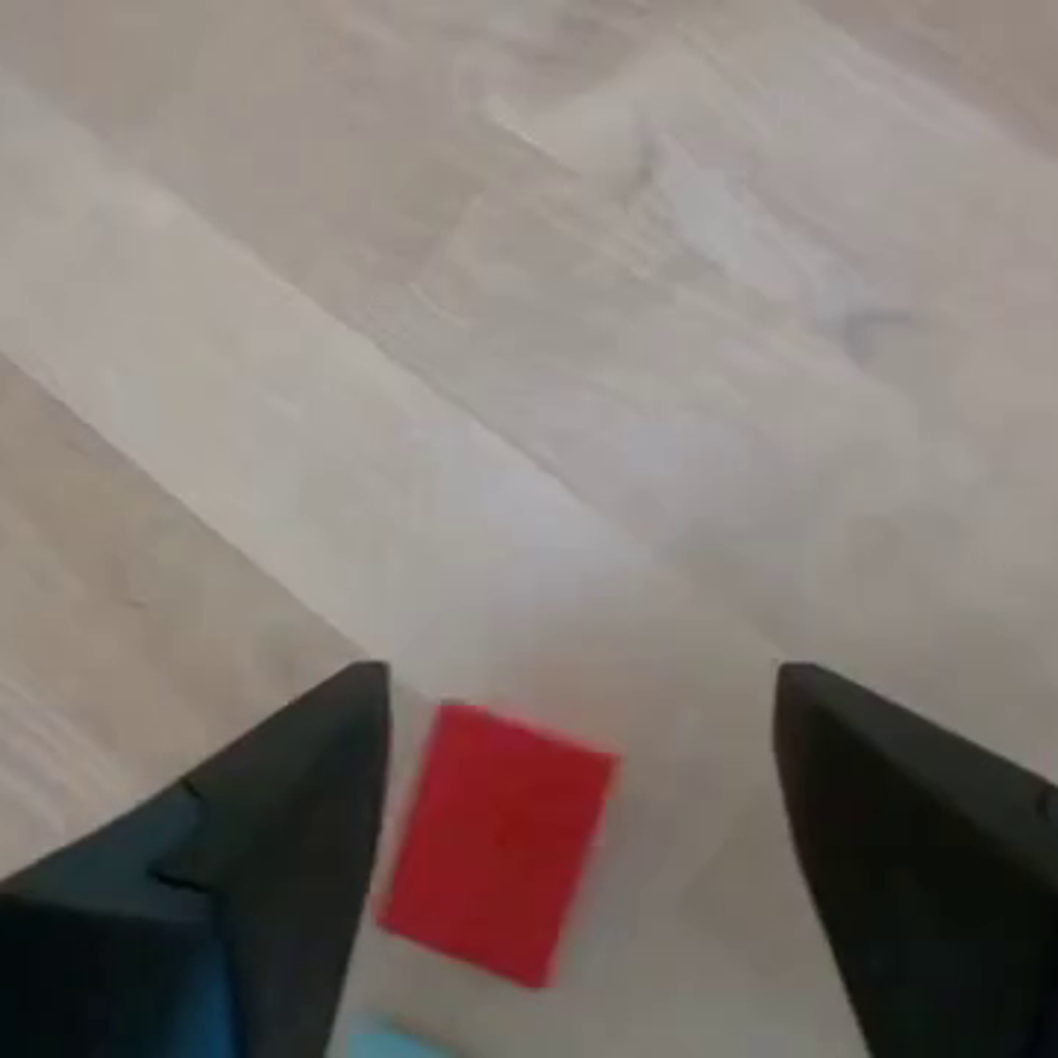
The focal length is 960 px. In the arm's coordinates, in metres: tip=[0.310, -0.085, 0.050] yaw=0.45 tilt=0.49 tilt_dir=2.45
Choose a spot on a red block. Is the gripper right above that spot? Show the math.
Red block: at (495, 839)
Where the gripper would land: (626, 669)
Error right in the picture ~ -0.018 m
Error up in the picture ~ -0.024 m
Picture right, in the arm's axes = (cos(yaw), sin(yaw)) = (cos(0.45), sin(0.45)) = (0.900, 0.435)
Picture up, in the arm's axes = (-sin(yaw), cos(yaw)) = (-0.435, 0.900)
Move = error right * picture right + error up * picture up = -0.018 * (0.900, 0.435) + (-0.024) * (-0.435, 0.900) = (-0.006, -0.029) m
Goal = tip + move = (0.310, -0.085) + (-0.006, -0.029) = (0.304, -0.114) m
Length of the move = sqrt((-0.006)**2 + (-0.029)**2) = 0.030 m
Lined up (within 0.02 m)? 0.030 >= 0.02, so no
